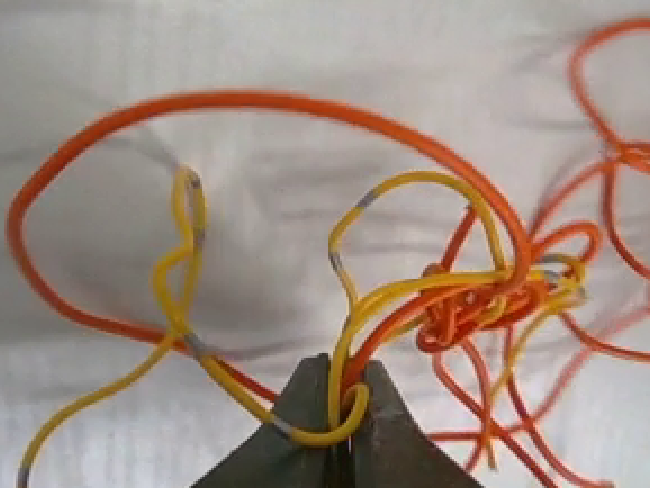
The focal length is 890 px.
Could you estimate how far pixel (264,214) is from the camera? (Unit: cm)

The depth is 14 cm.

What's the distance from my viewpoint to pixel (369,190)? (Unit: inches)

Estimated at 6 in.

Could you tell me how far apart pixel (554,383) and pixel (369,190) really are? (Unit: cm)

Around 8 cm, point to point.

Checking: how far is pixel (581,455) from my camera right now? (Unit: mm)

Estimated at 217 mm.

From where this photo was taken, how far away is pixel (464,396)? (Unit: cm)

19 cm or so.

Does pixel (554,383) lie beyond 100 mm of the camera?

Yes

